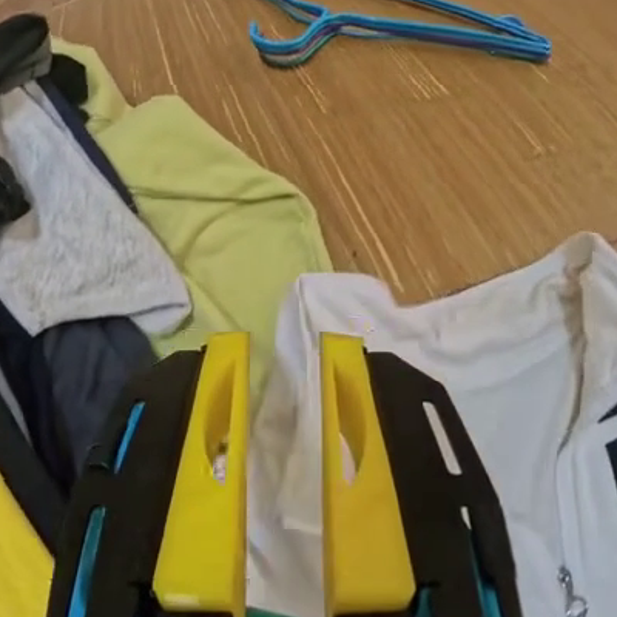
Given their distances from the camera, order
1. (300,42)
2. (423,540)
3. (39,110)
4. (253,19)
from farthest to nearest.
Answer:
(253,19)
(300,42)
(39,110)
(423,540)

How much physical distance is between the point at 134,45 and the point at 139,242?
356mm

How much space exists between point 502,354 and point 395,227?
0.392 ft

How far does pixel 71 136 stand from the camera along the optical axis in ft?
0.869

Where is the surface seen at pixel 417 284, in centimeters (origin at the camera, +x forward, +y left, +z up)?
(29.3, -7.4, 1.7)

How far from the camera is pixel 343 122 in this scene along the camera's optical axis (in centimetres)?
37.1

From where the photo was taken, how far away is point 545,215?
0.326m

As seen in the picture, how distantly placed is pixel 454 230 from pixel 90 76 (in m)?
0.320

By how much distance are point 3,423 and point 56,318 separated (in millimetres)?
73

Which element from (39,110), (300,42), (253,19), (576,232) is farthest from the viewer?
(253,19)

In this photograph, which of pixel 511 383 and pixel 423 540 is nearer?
pixel 423 540

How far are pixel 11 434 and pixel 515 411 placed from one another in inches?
11.40

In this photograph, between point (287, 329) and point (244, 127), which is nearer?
point (287, 329)

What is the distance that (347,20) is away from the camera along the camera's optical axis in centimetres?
42.5

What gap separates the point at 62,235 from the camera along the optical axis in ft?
0.821

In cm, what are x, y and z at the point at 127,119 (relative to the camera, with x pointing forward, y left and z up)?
(28.8, 13.1, 13.9)

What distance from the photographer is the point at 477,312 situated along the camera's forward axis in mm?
269

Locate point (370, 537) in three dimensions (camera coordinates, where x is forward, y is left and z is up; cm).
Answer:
(6.7, -1.1, -3.9)

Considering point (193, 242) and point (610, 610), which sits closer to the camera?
point (610, 610)

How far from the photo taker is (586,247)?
0.917 feet

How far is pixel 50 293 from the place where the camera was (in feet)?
0.792

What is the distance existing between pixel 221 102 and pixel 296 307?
9.78 inches

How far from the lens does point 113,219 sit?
0.256 meters
